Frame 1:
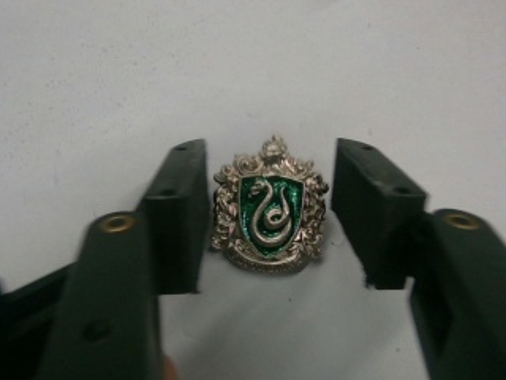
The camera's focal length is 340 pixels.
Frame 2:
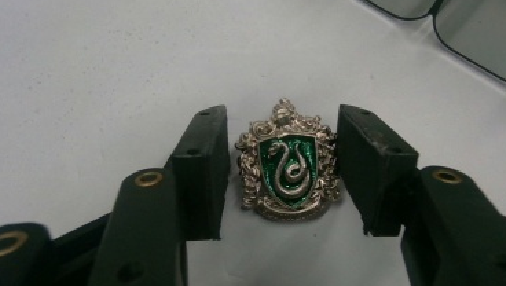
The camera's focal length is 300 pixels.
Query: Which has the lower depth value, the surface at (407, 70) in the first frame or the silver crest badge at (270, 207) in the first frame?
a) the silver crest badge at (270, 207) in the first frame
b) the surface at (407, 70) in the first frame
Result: a
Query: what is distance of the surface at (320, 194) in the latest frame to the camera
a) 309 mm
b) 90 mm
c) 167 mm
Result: b
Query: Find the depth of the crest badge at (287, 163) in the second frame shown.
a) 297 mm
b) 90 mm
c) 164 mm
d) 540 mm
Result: b
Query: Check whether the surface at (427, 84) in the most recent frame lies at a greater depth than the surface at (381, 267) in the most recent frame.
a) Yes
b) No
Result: a
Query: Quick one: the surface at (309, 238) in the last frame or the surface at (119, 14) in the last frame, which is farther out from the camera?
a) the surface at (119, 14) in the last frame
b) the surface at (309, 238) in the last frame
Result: a
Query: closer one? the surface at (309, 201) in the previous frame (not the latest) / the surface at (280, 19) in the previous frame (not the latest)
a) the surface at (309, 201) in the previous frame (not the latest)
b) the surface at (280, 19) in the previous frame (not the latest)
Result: a
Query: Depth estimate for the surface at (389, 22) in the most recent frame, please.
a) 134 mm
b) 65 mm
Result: a
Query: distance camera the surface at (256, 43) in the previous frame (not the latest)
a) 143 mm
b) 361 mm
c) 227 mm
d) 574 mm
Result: a
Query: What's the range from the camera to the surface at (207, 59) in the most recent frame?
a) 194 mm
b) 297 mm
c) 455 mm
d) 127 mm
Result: d
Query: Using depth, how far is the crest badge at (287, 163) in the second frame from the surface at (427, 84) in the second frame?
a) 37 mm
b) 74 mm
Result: b
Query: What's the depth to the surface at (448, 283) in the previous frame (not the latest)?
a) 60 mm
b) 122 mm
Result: a
